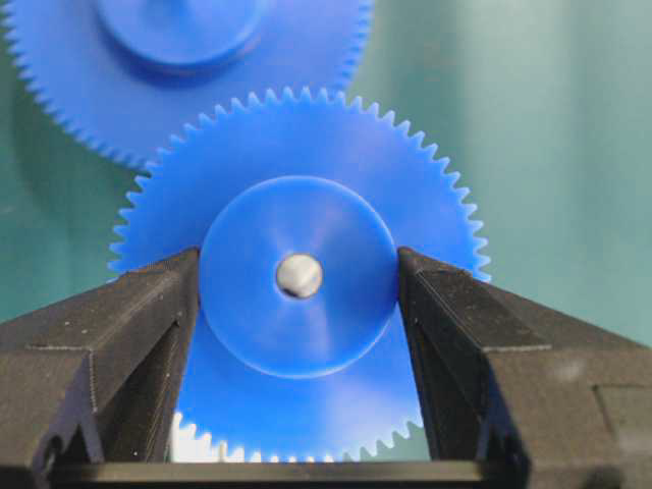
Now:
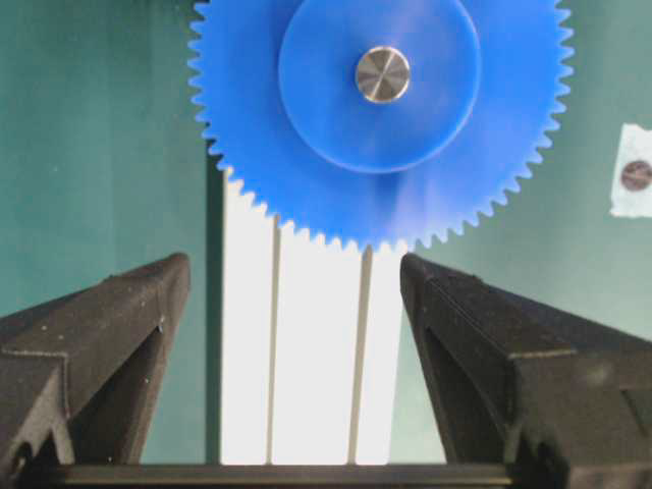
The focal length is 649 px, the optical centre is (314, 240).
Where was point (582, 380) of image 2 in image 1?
on the gripper
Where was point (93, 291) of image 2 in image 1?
on the gripper
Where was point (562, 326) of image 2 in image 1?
on the gripper
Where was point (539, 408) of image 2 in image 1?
on the gripper
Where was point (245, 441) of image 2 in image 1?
out of view
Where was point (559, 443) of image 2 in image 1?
on the gripper
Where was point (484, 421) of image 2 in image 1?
on the gripper
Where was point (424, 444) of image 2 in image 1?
out of view
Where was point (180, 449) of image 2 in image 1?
out of view
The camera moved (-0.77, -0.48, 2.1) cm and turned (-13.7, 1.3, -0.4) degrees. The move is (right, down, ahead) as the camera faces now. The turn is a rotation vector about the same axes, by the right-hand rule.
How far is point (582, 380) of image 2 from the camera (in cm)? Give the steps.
Match in image 1: it moves with the camera, so can't triangulate
Estimated depth: about 9.2 cm
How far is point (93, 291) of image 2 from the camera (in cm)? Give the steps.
Match in image 1: it moves with the camera, so can't triangulate
Estimated depth: about 12.7 cm
